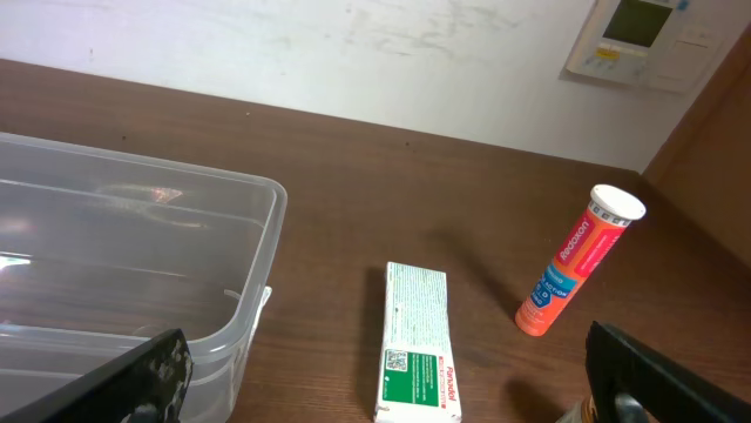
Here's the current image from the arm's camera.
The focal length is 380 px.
> The green-and-white box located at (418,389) sideways from the fingers: how far? Use centimeters. Roughly is fine.
3cm right
> Looking at the image, how far left or right of the fingertips is the orange tube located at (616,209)? Use centimeters. Roughly is fine.
16cm right
> Give me the depth of the green-and-white box. Use centimeters. Roughly is fine.
23cm
> Does the hand have to go higher or lower in its camera image to point at the green-and-white box?
down
